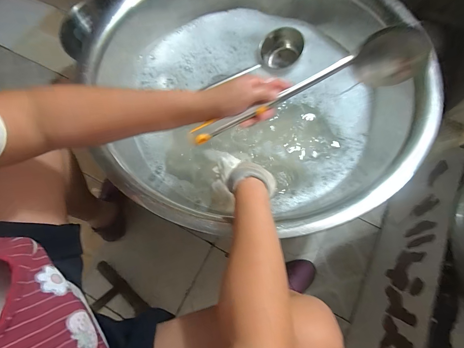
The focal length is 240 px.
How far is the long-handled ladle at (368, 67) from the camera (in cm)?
36.5
